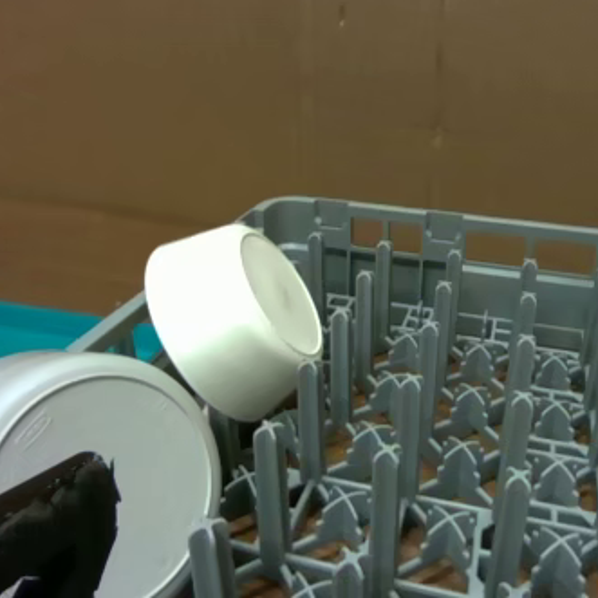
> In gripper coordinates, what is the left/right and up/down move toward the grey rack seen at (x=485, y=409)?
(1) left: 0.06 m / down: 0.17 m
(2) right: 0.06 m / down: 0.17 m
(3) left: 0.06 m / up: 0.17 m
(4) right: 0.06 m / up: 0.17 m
(2)
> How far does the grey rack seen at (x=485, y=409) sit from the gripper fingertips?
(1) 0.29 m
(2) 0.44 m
(1)
